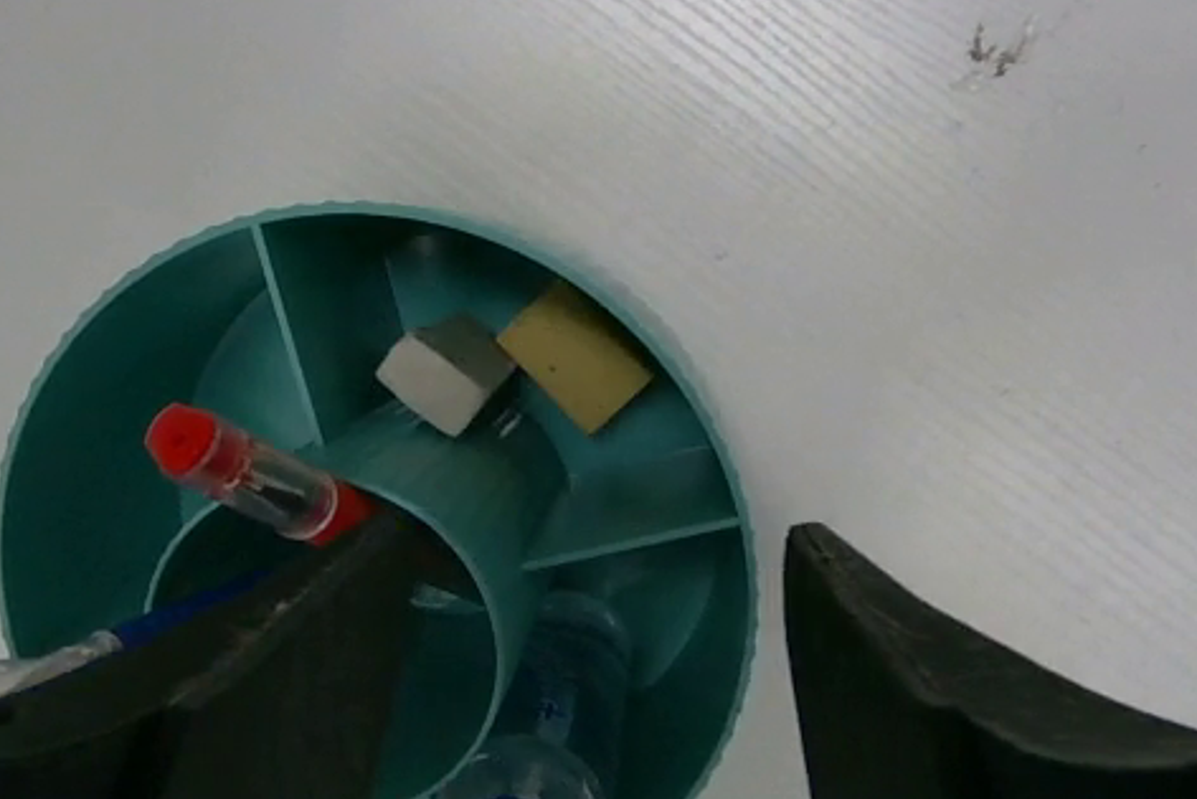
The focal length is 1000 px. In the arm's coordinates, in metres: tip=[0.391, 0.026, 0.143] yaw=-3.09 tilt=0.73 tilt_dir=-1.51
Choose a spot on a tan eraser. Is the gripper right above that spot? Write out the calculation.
Tan eraser: pixel (574, 356)
Going straight down, the gripper lands at: (611, 428)
Gap right in the image ≈ -0.008 m
Gap up in the image ≈ 0.019 m
Image right, in the arm's axes = (cos(yaw), sin(yaw)) = (cos(-3.09), sin(-3.09)) = (-0.999, -0.052)
Image up, in the arm's axes = (-sin(yaw), cos(yaw)) = (0.052, -0.999)
Move = gap right × image right + gap up × image up = -0.008 × (-0.999, -0.052) + 0.019 × (0.052, -0.999) = (0.009, -0.019) m
New position = tip + move = (0.391, 0.026) + (0.009, -0.019) = (0.400, 0.007) m
Length of the move = √(0.009² + (-0.019)²) = 0.021 m
Lined up (within 0.02 m)? 0.021 ≥ 0.02, so no
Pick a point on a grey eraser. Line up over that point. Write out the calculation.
Grey eraser: pixel (445, 374)
Going straight down, the gripper lands at: (611, 428)
Gap right in the image ≈ -0.031 m
Gap up in the image ≈ 0.020 m
Image right, in the arm's axes = (cos(yaw), sin(yaw)) = (cos(-3.09), sin(-3.09)) = (-0.999, -0.052)
Image up, in the arm's axes = (-sin(yaw), cos(yaw)) = (0.052, -0.999)
Move = gap right × image right + gap up × image up = -0.031 × (-0.999, -0.052) + 0.020 × (0.052, -0.999) = (0.032, -0.018) m
New position = tip + move = (0.391, 0.026) + (0.032, -0.018) = (0.423, 0.008) m
Length of the move = √(0.032² + (-0.018)²) = 0.037 m
Already lined up (within 0.02 m)? 0.037 ≥ 0.02, so no
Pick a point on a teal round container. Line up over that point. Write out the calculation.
Teal round container: pixel (74, 363)
Going straight down, the gripper lands at: (611, 428)
Gap right in the image ≈ -0.100 m
Gap up in the image ≈ 0.022 m
Image right, in the arm's axes = (cos(yaw), sin(yaw)) = (cos(-3.09), sin(-3.09)) = (-0.999, -0.052)
Image up, in the arm's axes = (-sin(yaw), cos(yaw)) = (0.052, -0.999)
Move = gap right × image right + gap up × image up = -0.100 × (-0.999, -0.052) + 0.022 × (0.052, -0.999) = (0.101, -0.017) m
New position = tip + move = (0.391, 0.026) + (0.101, -0.017) = (0.492, 0.009) m
Length of the move = √(0.101² + (-0.017)²) = 0.102 m
Already lined up (within 0.02 m)? 0.102 ≥ 0.02, so no
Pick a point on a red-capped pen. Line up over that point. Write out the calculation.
Red-capped pen: pixel (247, 475)
Going straight down, the gripper lands at: (611, 428)
Gap right in the image ≈ -0.042 m
Gap up in the image ≈ 0.013 m (measured in the arm's xy plane; from this camera angle, the point appears below the landing spot)
Image right, in the arm's axes = (cos(yaw), sin(yaw)) = (cos(-3.09), sin(-3.09)) = (-0.999, -0.052)
Image up, in the arm's axes = (-sin(yaw), cos(yaw)) = (0.052, -0.999)
Move = gap right × image right + gap up × image up = -0.042 × (-0.999, -0.052) + 0.013 × (0.052, -0.999) = (0.043, -0.011) m
New position = tip + move = (0.391, 0.026) + (0.043, -0.011) = (0.434, 0.015) m
Length of the move = √(0.043² + (-0.011)²) = 0.044 m
Already lined up (within 0.02 m)? 0.044 ≥ 0.02, so no
